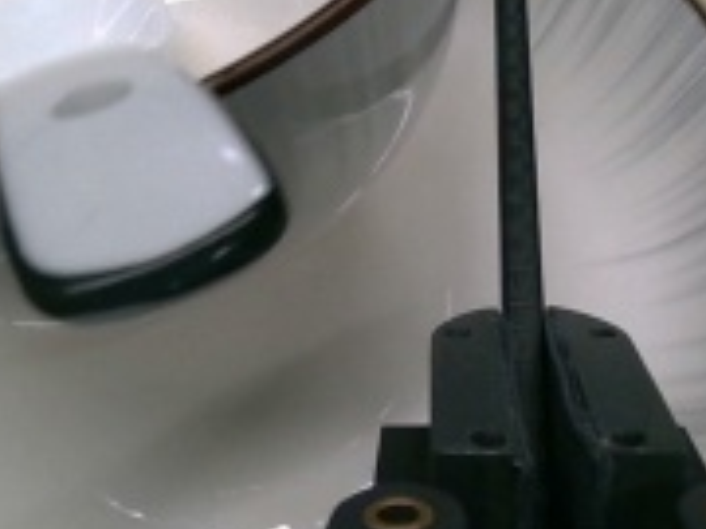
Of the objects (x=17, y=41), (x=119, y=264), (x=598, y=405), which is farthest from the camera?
(x=17, y=41)

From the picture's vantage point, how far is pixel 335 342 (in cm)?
14.2

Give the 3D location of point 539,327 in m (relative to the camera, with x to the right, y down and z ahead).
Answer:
(0.022, 0.007, 0.098)

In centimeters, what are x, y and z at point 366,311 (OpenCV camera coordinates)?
(0.3, 0.8, 14.5)

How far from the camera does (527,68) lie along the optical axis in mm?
130

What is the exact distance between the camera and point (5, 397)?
0.477 feet

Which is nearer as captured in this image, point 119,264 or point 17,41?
point 119,264

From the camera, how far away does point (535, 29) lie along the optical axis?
16.5 cm

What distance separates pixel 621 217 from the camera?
14.5cm

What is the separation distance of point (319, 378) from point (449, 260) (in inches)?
1.21

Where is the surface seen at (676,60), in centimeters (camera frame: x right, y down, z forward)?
(5.5, -3.5, 14.3)

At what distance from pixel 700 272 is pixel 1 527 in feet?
0.377

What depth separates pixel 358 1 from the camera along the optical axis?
0.087 metres

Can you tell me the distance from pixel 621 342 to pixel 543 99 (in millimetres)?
81

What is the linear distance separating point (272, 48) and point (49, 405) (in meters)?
0.084

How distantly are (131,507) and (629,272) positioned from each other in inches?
3.48

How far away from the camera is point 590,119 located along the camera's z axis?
15.5 centimetres

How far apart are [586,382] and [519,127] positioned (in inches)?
1.92

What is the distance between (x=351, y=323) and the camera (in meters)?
0.144

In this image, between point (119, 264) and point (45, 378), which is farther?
point (45, 378)

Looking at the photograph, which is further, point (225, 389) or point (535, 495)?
point (225, 389)

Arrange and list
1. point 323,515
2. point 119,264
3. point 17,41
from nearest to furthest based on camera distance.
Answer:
point 119,264, point 323,515, point 17,41

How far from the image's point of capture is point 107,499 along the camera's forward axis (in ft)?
0.437
